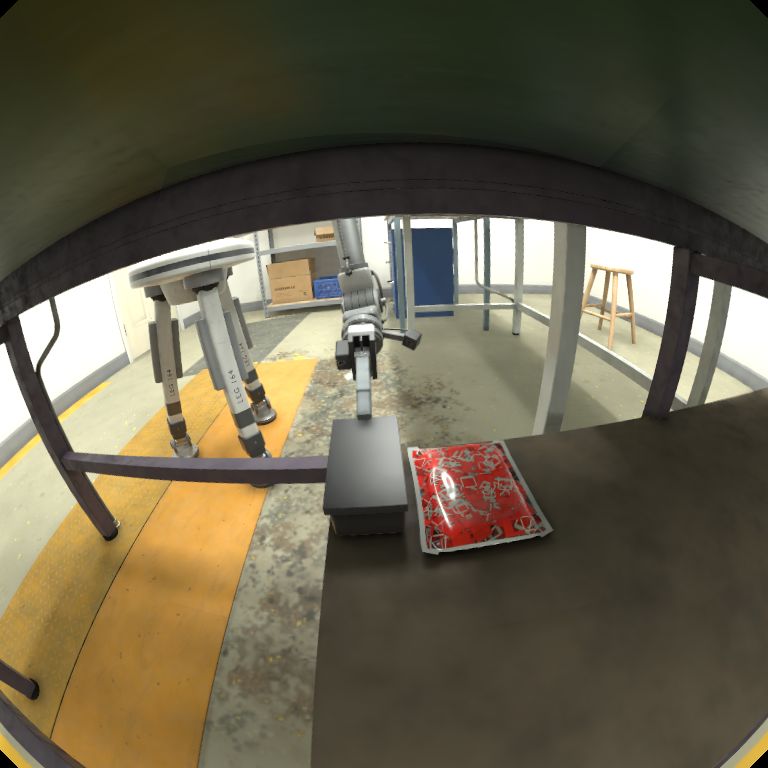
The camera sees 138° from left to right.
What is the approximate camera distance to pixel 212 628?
0.40m

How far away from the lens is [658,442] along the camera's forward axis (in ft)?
1.24

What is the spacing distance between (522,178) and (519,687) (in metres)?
0.50

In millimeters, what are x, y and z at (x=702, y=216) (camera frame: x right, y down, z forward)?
(543, -286, 293)

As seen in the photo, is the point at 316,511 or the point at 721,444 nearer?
the point at 721,444

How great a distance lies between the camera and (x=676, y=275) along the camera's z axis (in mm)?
344

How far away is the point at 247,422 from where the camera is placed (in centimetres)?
72.0

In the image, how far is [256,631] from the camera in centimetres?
41.2

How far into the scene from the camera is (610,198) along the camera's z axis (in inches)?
11.84

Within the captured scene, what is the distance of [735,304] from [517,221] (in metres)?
1.47

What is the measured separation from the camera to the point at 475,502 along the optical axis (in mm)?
318

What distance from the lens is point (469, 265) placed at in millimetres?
2969

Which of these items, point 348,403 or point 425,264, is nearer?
point 348,403

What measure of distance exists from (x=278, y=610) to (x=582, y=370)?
1468 millimetres

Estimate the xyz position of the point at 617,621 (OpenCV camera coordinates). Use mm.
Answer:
(205, 209, 171)

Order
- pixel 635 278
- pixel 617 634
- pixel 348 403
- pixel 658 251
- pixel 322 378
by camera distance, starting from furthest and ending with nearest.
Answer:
pixel 635 278 > pixel 658 251 > pixel 322 378 > pixel 348 403 > pixel 617 634

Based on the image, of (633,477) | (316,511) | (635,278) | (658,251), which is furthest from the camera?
(635,278)

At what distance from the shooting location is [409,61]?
0.12 m

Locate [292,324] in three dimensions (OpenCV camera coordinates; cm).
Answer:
(-69.7, -45.3, 234.0)

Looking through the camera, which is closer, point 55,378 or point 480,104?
point 480,104

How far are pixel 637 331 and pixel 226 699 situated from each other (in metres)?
2.79

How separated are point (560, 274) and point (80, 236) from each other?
73.9cm

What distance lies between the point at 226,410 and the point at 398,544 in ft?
3.50
